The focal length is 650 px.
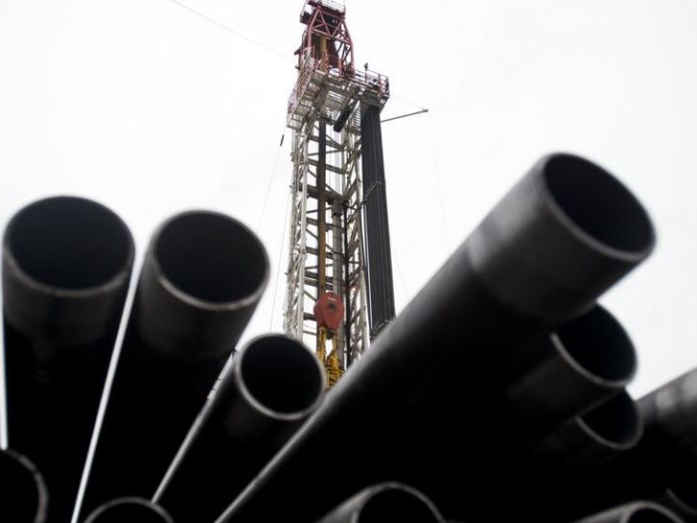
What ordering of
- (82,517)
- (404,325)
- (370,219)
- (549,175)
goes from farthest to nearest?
(370,219) > (82,517) > (404,325) > (549,175)

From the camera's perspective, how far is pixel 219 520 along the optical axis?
16.4 feet

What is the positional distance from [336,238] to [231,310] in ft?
83.1

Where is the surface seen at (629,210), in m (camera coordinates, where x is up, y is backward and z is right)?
(0.23, -2.89, 1.25)

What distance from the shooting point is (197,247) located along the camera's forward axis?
3293mm

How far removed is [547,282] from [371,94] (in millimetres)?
27489

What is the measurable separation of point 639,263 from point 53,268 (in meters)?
2.72

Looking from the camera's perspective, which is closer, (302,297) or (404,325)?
(404,325)

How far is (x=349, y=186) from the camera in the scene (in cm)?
2884

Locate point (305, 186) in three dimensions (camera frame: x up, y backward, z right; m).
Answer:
(3.29, -28.57, -1.90)

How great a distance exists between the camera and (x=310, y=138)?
99.3 ft

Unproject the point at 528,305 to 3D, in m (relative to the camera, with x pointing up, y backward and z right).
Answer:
(-0.20, -2.90, 0.81)

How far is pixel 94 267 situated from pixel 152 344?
49 cm

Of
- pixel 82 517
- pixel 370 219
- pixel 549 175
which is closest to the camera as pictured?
pixel 549 175

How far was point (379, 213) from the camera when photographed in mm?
24848

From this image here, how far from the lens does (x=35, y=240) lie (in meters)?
3.15

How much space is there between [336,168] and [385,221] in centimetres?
607

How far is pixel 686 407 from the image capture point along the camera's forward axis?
3926 mm

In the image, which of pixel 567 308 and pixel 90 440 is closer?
pixel 567 308

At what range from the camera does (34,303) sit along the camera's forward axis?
281 cm

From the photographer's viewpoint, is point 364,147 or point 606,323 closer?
point 606,323

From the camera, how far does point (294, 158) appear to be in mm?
30757

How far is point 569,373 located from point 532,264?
0.74 metres
